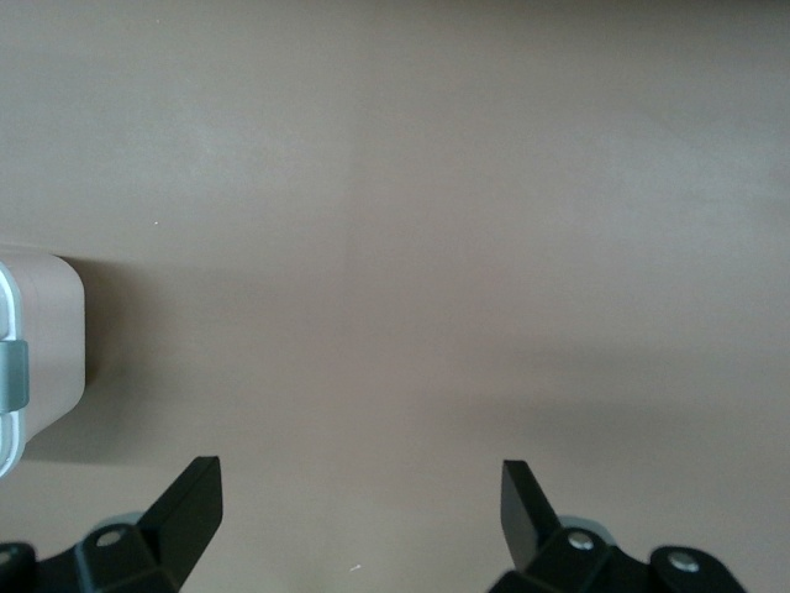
How far should the end effector advance along its axis to be level with the lid?
~25.5 cm.
Which way to the lid from the tool tip, left or right?
Left.
